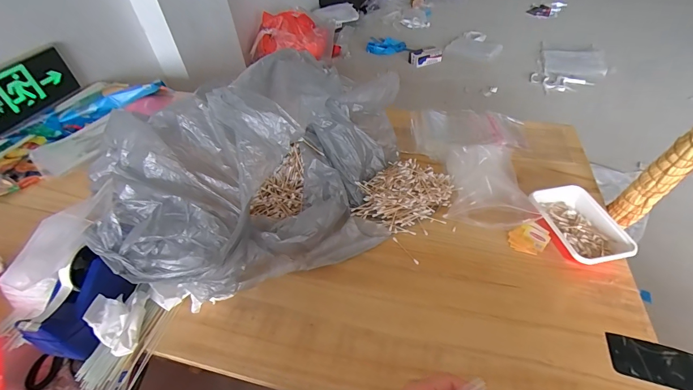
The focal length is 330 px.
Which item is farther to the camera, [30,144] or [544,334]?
[30,144]

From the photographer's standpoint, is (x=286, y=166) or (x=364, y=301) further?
(x=286, y=166)

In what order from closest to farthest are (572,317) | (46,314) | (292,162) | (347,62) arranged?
(46,314) < (572,317) < (292,162) < (347,62)

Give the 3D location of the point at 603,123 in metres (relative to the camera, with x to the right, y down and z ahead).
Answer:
(1.260, -0.352, 1.606)

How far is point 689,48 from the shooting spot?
1894mm

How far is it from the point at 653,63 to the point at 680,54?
20.4cm

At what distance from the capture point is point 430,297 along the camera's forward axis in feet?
1.810

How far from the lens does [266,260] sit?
559mm

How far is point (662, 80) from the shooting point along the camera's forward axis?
5.671 ft

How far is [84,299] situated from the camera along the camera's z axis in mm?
501

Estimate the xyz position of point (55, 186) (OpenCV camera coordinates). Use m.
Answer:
(-0.724, -0.020, 0.813)

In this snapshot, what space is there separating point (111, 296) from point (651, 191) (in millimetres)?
900

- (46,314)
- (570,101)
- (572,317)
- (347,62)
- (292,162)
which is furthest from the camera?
(347,62)

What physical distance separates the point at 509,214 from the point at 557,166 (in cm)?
21.4

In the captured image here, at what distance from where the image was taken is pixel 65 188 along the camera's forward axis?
831 mm

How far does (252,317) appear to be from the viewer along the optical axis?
1.801ft

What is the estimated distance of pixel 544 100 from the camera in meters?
1.761

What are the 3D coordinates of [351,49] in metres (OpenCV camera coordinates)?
(0.037, -1.006, 2.265)

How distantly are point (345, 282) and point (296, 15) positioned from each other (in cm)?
170.2

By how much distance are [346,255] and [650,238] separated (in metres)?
1.243

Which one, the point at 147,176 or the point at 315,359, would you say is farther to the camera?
the point at 147,176

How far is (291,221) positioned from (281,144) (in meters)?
0.136

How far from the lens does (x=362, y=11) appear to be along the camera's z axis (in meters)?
2.590
